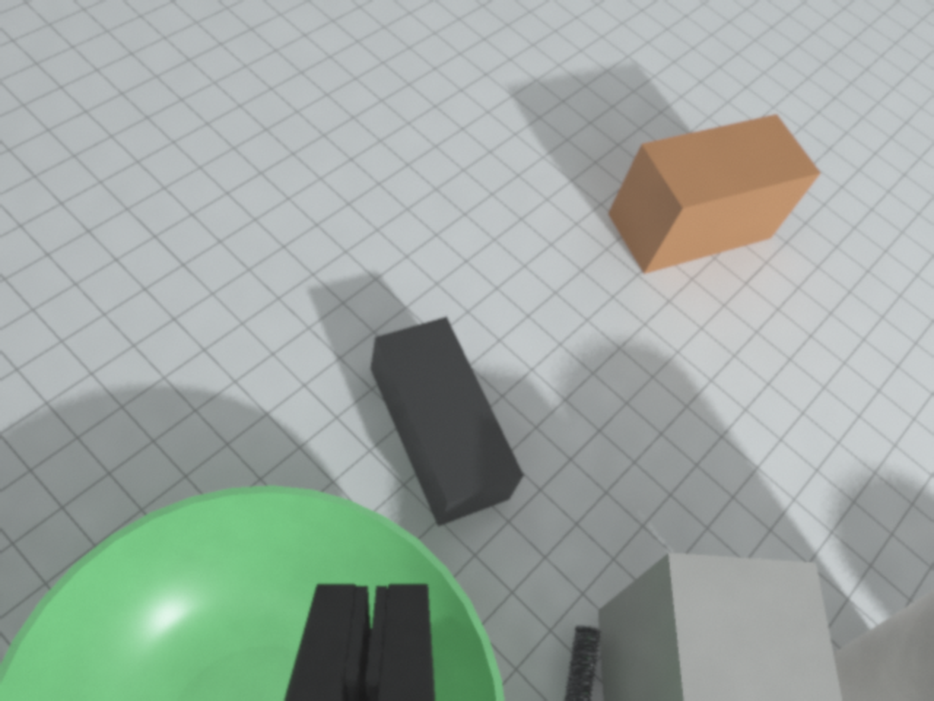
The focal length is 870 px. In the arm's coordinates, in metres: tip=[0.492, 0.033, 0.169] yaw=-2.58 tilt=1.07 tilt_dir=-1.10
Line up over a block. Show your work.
Block: pixel (444, 421)
Going straight down, the gripper lands: below the image
Error right in the image ≈ 0.042 m
Error up in the image ≈ 0.146 m
Image right, in the arm's axes = (cos(yaw), sin(yaw)) = (cos(-2.58), sin(-2.58)) = (-0.846, -0.533)
Image up, in the arm's axes = (-sin(yaw), cos(yaw)) = (0.533, -0.846)
Move = error right × image right + error up × image up = 0.042 × (-0.846, -0.533) + 0.146 × (0.533, -0.846) = (0.042, -0.146) m
New position = tip + move = (0.492, 0.033) + (0.042, -0.146) = (0.534, -0.113) m
Length of the move = √(0.042² + (-0.146)²) = 0.152 m
Already lined up (within 0.02 m)? 0.152 ≥ 0.02, so no
